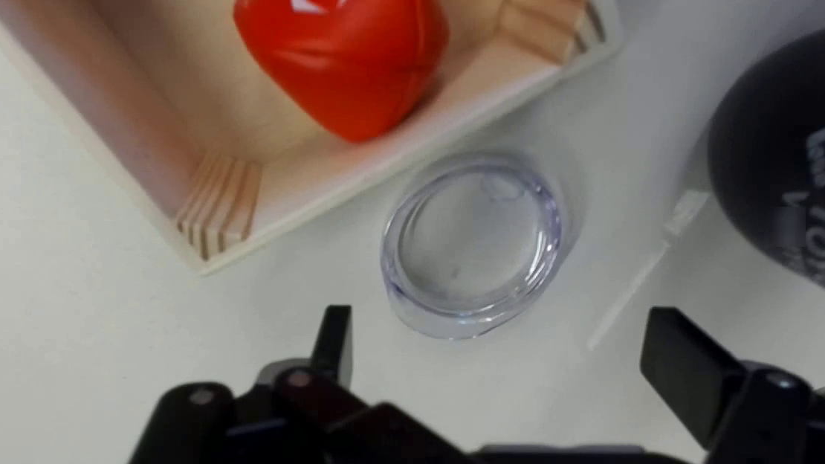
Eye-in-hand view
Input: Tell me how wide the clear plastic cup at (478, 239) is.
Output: The clear plastic cup at (478, 239): about 0.083 meters.
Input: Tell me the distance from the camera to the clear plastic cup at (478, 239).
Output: It's roughly 0.237 meters from the lens.
